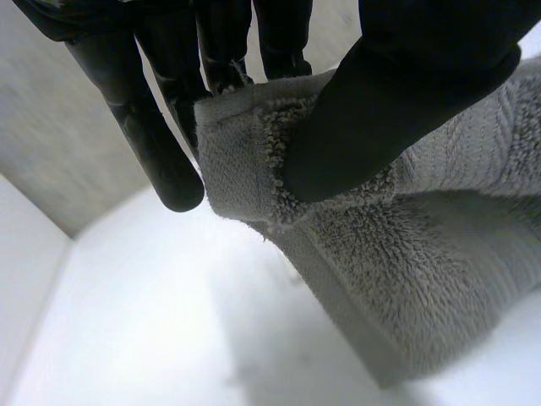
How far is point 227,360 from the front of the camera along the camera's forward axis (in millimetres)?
251

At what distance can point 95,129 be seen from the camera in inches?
25.95

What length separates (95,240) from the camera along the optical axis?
2.041 feet

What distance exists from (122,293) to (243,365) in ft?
0.77

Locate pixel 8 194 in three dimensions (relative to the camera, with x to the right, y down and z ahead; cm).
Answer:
(-48.4, -2.2, 60.7)

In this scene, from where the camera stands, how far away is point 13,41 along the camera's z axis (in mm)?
567

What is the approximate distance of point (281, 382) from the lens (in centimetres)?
21.7

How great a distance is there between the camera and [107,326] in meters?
0.37

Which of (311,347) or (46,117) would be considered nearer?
(311,347)

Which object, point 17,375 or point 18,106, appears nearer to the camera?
point 17,375

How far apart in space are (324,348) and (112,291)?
0.32m

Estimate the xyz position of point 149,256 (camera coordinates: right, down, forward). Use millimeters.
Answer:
(-167, 70, 454)

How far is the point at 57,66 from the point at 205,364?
61.2 centimetres

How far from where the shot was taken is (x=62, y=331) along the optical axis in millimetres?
418

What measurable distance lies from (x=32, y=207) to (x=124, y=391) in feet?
1.74

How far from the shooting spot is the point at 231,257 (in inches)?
14.07

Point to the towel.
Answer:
[439,255]

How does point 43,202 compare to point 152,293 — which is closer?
point 152,293
